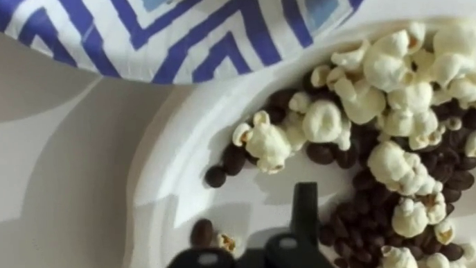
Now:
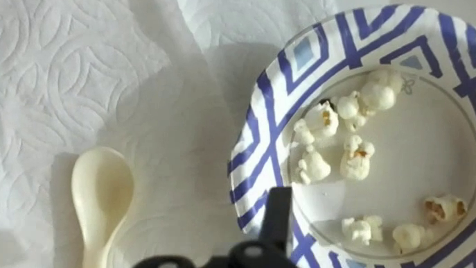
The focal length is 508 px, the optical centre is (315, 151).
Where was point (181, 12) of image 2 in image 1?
out of view
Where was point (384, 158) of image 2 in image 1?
out of view
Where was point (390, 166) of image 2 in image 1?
out of view
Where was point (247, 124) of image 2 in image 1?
out of view
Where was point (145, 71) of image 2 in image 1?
out of view
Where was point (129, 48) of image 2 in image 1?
out of view
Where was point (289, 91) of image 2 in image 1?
out of view
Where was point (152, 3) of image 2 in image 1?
out of view
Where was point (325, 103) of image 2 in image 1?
out of view
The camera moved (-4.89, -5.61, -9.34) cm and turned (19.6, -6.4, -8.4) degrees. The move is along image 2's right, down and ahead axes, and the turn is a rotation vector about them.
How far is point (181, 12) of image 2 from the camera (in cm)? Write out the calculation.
In image 1: out of view, so can't triangulate
Depth ≈ 26.5 cm
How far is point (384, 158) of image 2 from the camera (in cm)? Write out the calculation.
In image 1: out of view, so can't triangulate
Depth ≈ 26.5 cm
